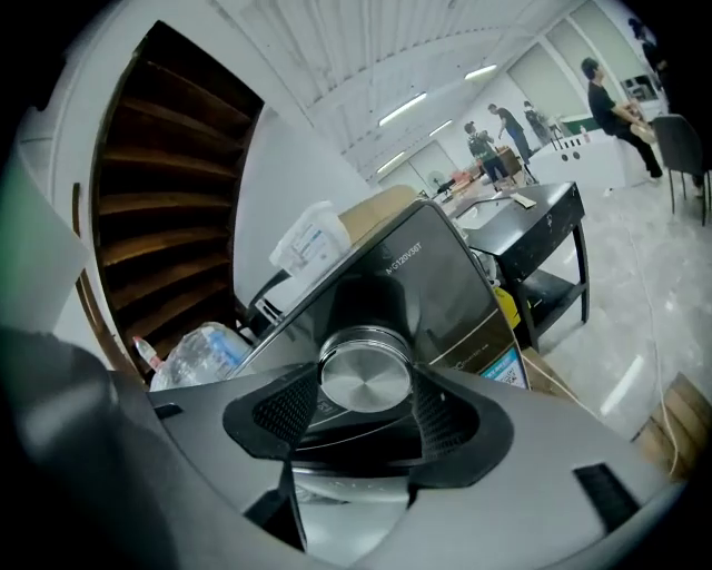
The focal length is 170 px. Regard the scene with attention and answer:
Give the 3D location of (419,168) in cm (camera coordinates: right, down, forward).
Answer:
(210.2, -421.3, 522.2)

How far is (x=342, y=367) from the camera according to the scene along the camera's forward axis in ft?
0.30

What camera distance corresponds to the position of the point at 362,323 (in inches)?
4.59

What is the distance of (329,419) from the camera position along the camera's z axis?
13.0 centimetres

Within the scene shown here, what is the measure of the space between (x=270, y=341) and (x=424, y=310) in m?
0.11

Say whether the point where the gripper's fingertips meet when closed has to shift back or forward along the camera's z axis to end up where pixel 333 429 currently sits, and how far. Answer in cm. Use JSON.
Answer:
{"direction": "forward", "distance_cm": 2.8}

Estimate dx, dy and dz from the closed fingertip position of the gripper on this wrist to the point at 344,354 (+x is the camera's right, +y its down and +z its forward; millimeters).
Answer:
(-3, -14, -17)

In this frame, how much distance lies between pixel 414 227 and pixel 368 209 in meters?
0.88

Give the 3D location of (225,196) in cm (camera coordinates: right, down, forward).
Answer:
(-129.2, -83.3, 122.1)

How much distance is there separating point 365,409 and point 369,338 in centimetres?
5.3

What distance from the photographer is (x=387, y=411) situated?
0.13 meters

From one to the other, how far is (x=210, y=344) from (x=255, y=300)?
3.055 ft

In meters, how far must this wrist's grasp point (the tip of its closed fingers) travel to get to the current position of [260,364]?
0.08

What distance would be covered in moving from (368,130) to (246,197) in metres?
3.19

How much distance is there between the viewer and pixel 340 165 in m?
1.59

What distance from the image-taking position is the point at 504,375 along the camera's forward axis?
0.374ft

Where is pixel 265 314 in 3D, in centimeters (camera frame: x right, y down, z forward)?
(-70.0, 21.7, 111.0)

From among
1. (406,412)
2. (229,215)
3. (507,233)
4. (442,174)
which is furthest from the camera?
(442,174)

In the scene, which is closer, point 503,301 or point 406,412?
point 406,412

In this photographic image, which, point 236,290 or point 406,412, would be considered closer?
point 406,412

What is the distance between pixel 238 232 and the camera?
4.642 ft

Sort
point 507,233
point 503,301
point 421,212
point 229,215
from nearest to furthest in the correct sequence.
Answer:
point 421,212 < point 507,233 < point 503,301 < point 229,215

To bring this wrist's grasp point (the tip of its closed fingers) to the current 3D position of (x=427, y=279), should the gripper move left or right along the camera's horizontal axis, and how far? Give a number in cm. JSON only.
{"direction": "right", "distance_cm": 4.7}

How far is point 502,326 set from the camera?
4.07 inches

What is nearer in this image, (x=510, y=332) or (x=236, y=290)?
(x=510, y=332)

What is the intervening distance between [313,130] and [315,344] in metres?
2.42

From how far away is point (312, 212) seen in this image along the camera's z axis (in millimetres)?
251
